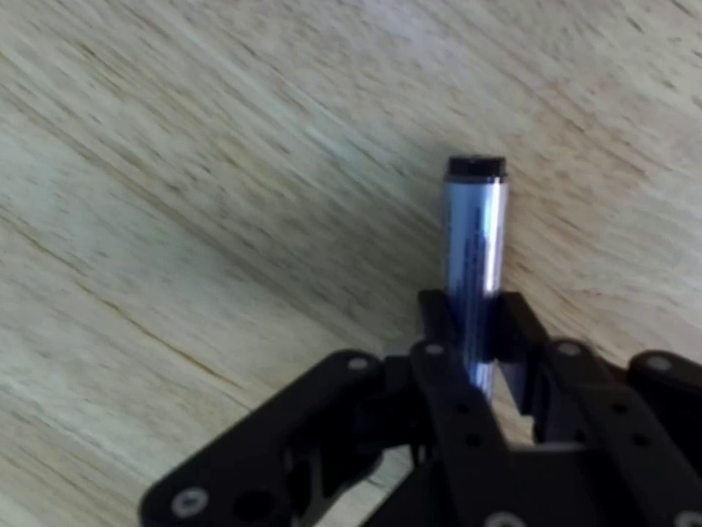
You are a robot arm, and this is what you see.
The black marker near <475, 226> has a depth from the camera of 15.1 cm.
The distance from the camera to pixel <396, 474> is 19.5 cm.
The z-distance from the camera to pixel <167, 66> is 16.6 cm.
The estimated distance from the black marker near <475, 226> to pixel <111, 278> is 12.2 cm.
